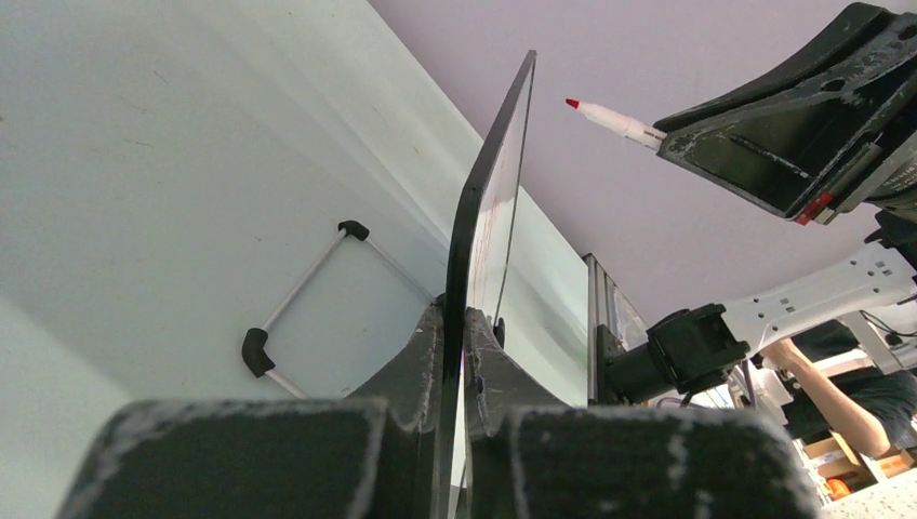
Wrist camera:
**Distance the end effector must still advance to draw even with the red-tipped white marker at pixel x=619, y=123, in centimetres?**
12.4 centimetres

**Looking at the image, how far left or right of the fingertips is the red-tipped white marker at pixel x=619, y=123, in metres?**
right: 0.082 metres

